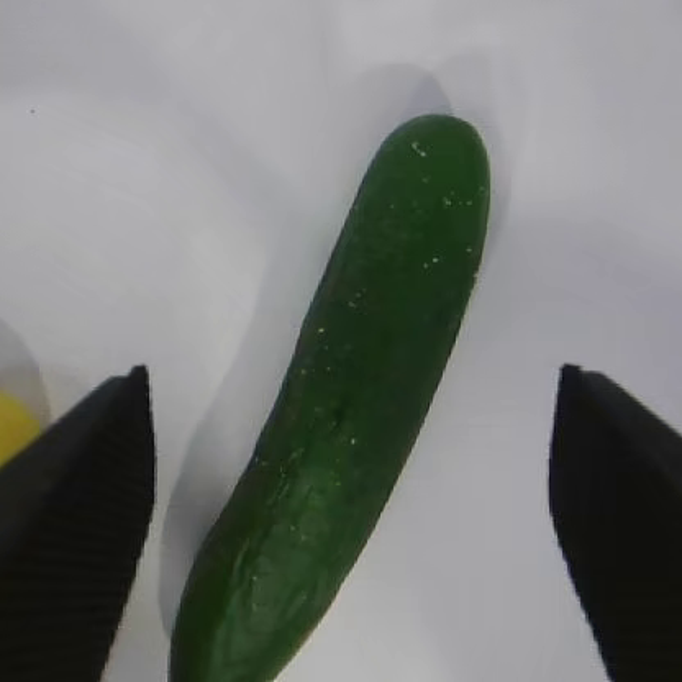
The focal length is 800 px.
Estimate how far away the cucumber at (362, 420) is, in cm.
22.2
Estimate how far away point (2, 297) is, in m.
0.251
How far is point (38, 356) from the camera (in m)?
0.250
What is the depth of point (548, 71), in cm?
26.1
